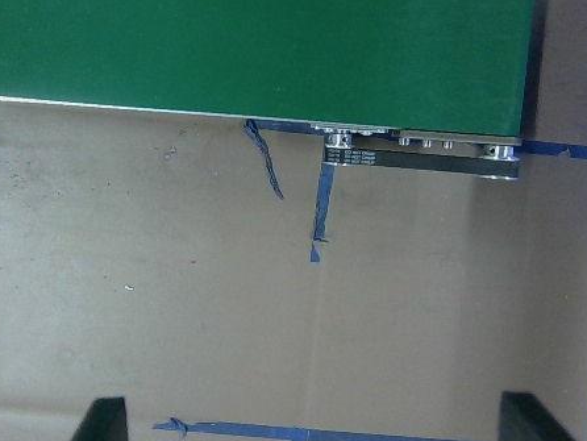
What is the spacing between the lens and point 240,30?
372 millimetres

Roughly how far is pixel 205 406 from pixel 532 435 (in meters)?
0.381

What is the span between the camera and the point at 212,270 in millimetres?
465

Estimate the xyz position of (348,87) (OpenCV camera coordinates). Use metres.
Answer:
(0.034, -0.083, 0.380)

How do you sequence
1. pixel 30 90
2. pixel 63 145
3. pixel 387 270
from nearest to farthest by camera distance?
pixel 30 90 → pixel 63 145 → pixel 387 270

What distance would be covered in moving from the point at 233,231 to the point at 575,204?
26.1cm

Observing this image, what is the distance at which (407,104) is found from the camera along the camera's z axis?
0.384 meters

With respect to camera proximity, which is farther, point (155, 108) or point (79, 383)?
point (79, 383)

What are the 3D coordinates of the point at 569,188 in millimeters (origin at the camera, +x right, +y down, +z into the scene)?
(209, -24, 473)

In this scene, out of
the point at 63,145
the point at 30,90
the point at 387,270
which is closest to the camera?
the point at 30,90

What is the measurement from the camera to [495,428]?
1.634ft

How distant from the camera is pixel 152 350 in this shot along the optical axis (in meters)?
0.471

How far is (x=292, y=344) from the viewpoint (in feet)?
1.566

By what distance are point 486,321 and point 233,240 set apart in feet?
0.672

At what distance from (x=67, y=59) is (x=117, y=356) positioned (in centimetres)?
22.8

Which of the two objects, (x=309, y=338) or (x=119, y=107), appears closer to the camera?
(x=119, y=107)

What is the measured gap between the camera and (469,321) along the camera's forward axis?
0.484 metres

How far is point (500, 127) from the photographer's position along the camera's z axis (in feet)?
1.277

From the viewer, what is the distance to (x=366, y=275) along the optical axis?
47.3cm

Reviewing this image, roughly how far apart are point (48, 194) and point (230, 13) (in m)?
0.196

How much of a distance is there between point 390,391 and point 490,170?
196 millimetres

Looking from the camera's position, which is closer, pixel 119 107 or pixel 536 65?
pixel 119 107

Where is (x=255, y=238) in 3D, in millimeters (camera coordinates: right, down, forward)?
(-28, 14, 464)
